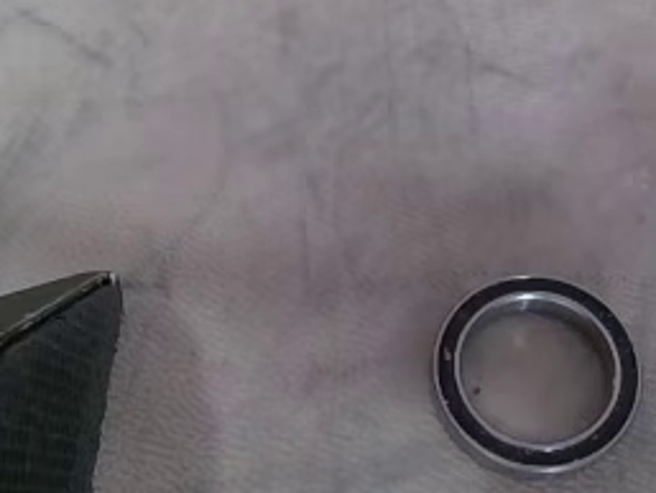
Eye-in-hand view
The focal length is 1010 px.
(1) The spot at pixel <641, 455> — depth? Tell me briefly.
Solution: Looking through the camera, the spot at pixel <641, 455> is about 99 mm away.
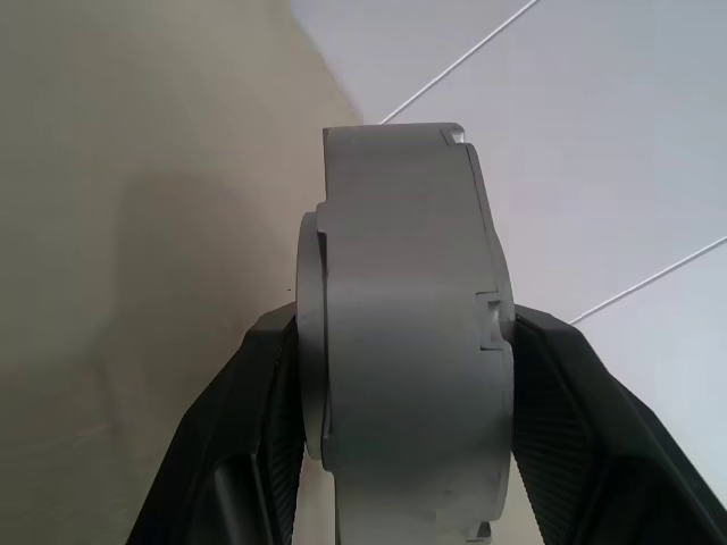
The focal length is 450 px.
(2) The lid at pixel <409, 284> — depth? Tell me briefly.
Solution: Looking through the camera, the lid at pixel <409, 284> is about 77 mm away.
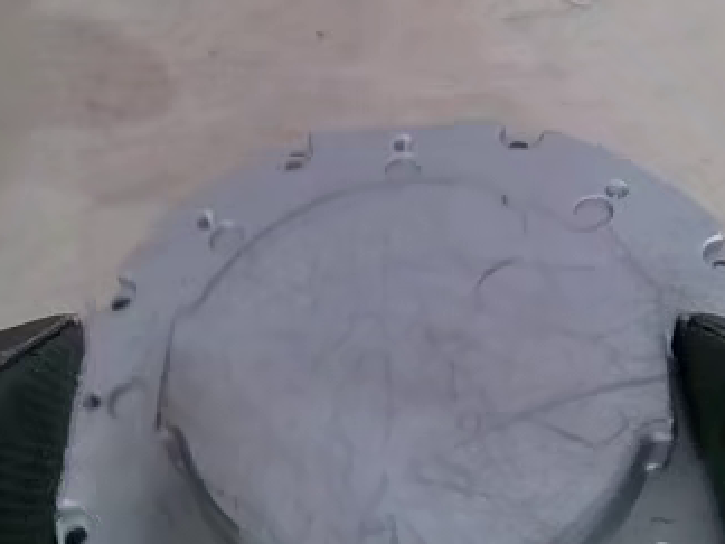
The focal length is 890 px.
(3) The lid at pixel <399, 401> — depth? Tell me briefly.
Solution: Looking through the camera, the lid at pixel <399, 401> is about 98 mm away.
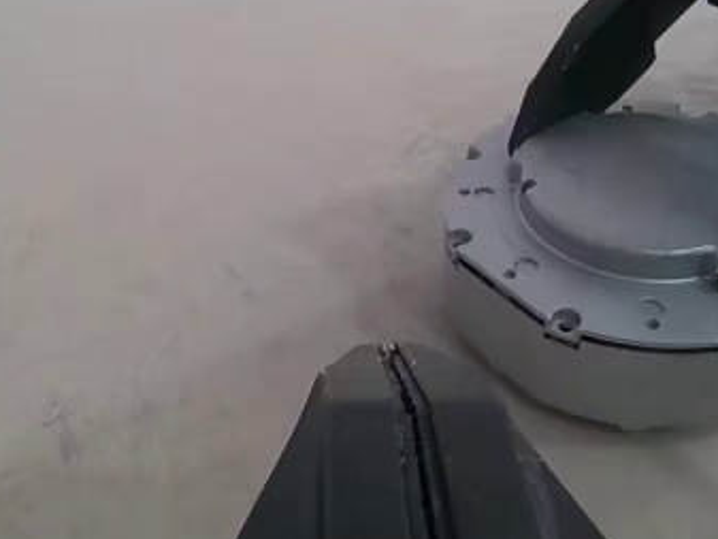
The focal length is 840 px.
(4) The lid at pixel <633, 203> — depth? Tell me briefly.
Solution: Looking through the camera, the lid at pixel <633, 203> is about 191 mm away.
